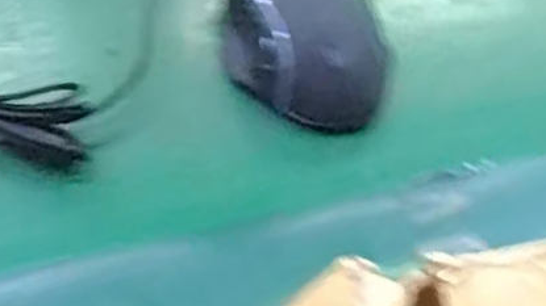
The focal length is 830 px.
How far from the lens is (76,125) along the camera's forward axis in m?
0.37

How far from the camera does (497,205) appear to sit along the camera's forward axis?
0.37 metres

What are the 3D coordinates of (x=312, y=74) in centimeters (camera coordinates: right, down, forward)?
(1.7, -3.6, 38.1)

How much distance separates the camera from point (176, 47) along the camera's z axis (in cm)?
40.3

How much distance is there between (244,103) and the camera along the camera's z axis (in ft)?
1.28

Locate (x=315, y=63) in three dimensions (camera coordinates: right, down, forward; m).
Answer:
(0.018, -0.040, 0.380)

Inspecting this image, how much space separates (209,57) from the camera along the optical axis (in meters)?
0.40

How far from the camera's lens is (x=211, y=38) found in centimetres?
40.6

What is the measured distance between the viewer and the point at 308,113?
0.39 meters

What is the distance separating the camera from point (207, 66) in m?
0.40

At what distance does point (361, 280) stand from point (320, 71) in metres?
0.13

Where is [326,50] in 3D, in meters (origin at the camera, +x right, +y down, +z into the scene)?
(0.024, -0.046, 0.380)

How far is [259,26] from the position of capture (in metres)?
0.40
